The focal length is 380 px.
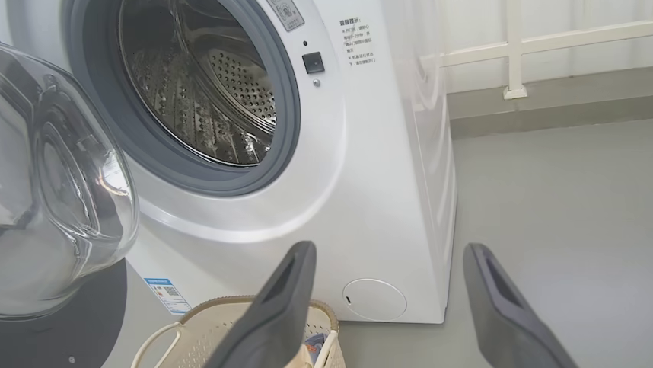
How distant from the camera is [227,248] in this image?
64.8 centimetres

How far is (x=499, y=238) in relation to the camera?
76.0 cm

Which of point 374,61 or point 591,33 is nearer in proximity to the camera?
point 374,61

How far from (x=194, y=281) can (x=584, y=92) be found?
47.31 inches

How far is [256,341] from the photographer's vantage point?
75mm

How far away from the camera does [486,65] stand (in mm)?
1235

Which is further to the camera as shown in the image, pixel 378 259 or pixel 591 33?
pixel 591 33

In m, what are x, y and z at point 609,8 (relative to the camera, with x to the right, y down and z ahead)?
(0.823, -0.519, 1.031)

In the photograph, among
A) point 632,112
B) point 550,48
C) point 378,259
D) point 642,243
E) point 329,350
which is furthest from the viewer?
point 550,48

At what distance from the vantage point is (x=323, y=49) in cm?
43.9

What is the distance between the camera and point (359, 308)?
24.86 inches

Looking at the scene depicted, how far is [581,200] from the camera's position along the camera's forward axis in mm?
787

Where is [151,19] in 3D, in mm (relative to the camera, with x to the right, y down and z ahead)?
(-305, -288, 732)

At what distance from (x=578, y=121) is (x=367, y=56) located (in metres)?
0.965

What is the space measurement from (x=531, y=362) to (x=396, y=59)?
0.388 meters

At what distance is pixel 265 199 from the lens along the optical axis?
590 mm

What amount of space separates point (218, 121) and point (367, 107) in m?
0.538

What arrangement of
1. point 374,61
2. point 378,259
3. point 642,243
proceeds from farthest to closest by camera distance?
point 642,243 → point 378,259 → point 374,61

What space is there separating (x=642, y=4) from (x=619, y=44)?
14.6cm

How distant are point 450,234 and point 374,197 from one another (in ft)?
0.960

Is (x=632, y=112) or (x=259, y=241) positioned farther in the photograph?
(x=632, y=112)

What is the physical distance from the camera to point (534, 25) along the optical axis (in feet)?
3.712

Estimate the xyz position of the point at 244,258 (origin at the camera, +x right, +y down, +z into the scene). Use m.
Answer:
(-0.138, 0.127, 0.650)
